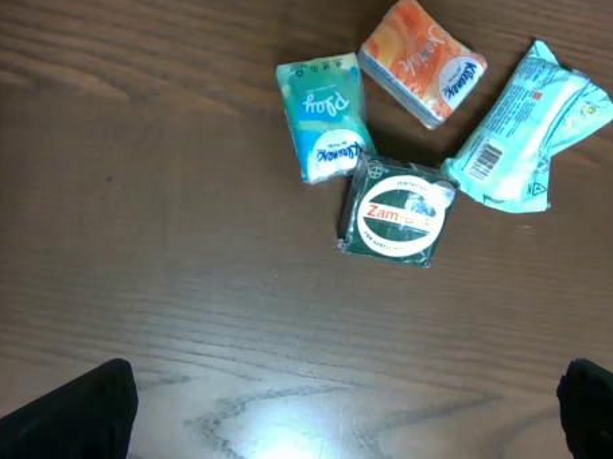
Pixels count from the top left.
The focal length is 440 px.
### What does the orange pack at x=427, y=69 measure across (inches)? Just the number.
2.0

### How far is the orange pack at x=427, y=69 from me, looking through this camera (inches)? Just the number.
11.2

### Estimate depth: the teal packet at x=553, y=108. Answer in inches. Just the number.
11.4

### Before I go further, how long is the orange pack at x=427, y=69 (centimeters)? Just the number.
7.3

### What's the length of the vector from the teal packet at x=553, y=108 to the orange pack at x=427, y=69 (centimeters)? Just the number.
8.8

